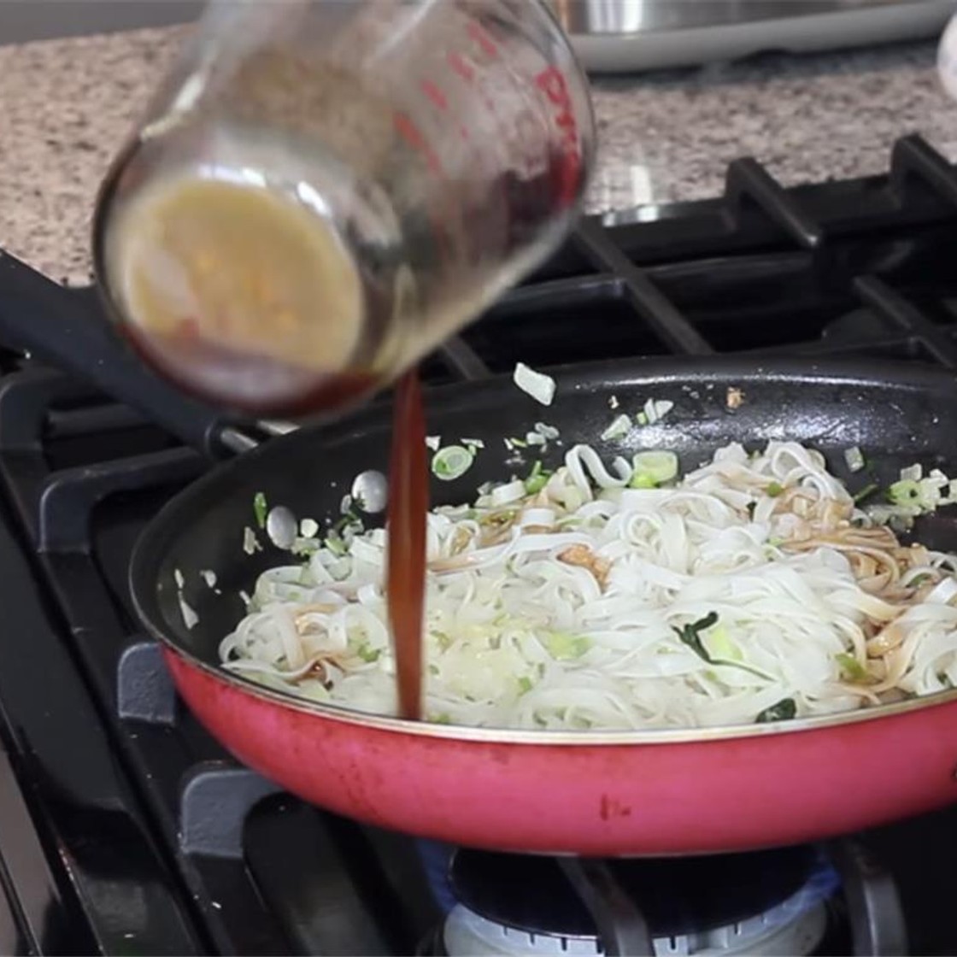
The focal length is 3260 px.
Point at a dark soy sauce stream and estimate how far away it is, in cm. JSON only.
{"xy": [408, 541], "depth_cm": 85.1}
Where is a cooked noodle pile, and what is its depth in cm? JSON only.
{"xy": [654, 604], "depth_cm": 94.8}
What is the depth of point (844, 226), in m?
1.183
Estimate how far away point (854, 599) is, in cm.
93.6
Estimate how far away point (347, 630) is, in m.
0.934
